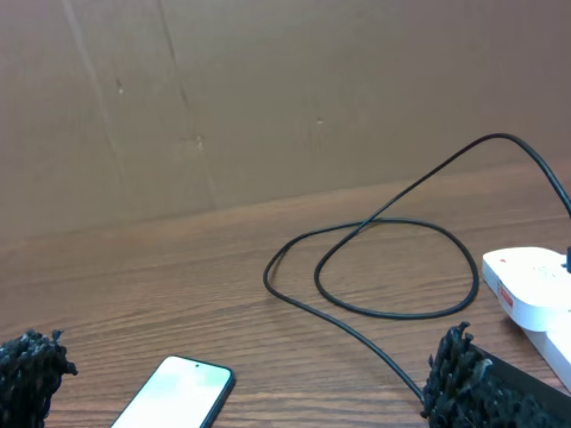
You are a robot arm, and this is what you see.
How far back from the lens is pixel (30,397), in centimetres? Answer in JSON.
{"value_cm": 7.7}
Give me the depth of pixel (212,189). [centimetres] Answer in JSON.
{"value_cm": 64.7}
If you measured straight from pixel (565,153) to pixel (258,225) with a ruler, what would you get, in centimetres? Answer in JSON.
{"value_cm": 46.1}
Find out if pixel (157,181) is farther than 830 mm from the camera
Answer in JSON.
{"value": false}
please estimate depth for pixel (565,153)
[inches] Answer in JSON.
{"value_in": 23.6}
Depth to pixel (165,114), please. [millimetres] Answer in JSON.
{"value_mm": 591}
